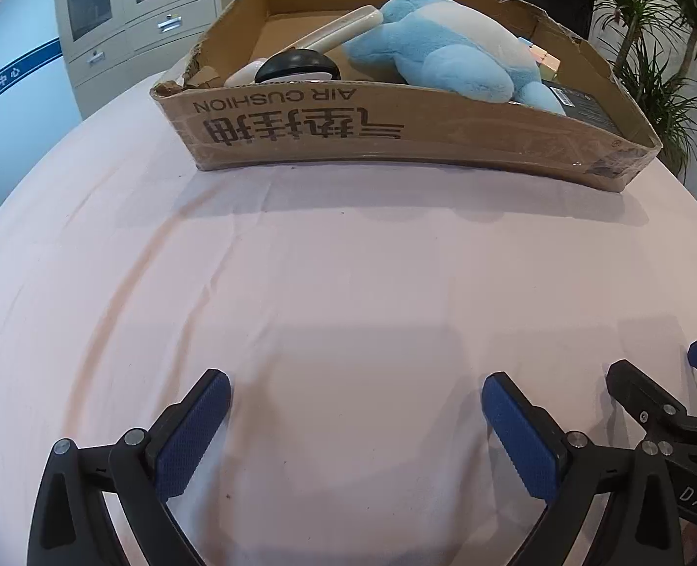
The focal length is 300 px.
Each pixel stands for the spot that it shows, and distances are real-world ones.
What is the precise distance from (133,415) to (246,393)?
6.0 cm

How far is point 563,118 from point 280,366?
219 millimetres

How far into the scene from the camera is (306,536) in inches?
3.08

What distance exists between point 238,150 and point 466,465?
22.4 centimetres

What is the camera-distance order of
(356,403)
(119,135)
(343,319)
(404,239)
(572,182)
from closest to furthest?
(356,403)
(343,319)
(404,239)
(572,182)
(119,135)

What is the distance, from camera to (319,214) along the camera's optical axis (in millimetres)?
173

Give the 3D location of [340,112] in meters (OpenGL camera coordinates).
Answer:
(-0.005, 0.101, -0.159)

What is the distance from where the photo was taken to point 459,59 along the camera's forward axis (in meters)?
0.126

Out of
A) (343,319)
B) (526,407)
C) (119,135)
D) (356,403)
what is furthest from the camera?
(119,135)

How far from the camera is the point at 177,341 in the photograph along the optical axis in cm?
12.6

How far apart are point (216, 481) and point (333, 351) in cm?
7.3

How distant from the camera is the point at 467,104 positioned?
144 millimetres

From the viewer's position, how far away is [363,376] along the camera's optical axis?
116 millimetres

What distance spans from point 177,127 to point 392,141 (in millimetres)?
145

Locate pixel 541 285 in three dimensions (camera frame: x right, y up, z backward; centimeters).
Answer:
(10.4, -0.1, -14.1)

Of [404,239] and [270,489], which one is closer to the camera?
[270,489]

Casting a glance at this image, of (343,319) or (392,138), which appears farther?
(392,138)

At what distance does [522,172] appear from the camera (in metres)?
0.204

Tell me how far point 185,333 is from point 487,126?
20.8cm

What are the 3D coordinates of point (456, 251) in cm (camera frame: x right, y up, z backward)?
(5.7, 1.7, -15.4)

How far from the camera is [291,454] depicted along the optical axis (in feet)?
0.322

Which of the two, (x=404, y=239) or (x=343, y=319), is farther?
(x=404, y=239)

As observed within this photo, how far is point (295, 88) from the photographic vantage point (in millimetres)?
140
